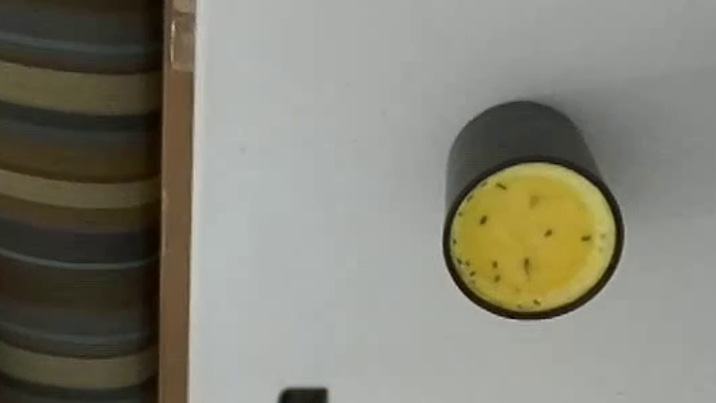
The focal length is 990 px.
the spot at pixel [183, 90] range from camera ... 61 cm
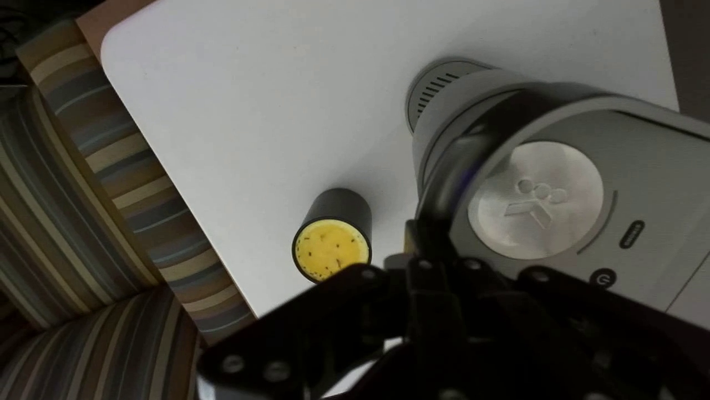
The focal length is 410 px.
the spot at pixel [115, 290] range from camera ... 95 cm
